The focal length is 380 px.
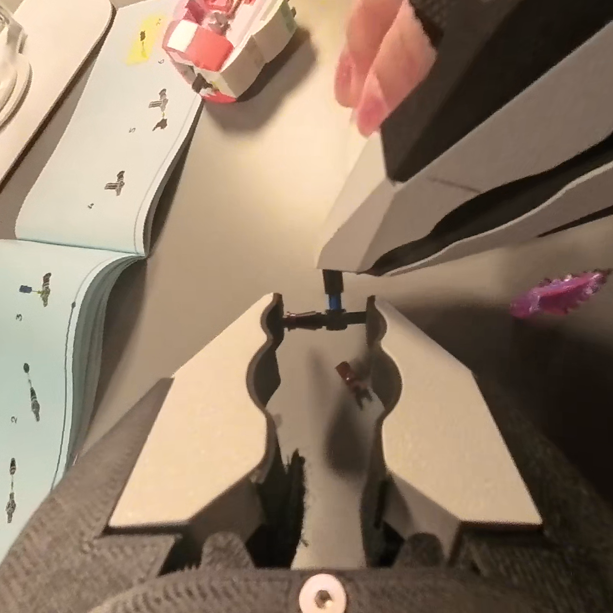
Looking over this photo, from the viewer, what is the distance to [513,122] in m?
0.066

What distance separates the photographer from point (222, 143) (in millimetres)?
226

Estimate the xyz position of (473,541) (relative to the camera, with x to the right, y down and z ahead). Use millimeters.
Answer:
(27, 38, 57)

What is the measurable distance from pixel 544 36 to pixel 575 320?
100 millimetres

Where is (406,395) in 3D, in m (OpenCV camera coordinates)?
(0.023, 0.021, 0.086)

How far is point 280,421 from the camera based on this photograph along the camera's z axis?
0.155 m

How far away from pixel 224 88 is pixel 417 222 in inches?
6.76

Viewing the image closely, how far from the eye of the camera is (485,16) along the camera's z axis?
52 millimetres

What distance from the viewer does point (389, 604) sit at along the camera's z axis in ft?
0.151

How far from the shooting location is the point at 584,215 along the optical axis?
102 millimetres

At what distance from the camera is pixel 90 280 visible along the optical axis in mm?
197

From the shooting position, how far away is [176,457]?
0.239ft

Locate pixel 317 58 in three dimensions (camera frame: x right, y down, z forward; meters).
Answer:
(0.007, -0.129, 0.216)

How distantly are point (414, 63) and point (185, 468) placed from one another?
0.087 m

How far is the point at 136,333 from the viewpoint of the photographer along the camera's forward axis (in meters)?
0.207

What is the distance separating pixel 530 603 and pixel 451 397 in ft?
0.143
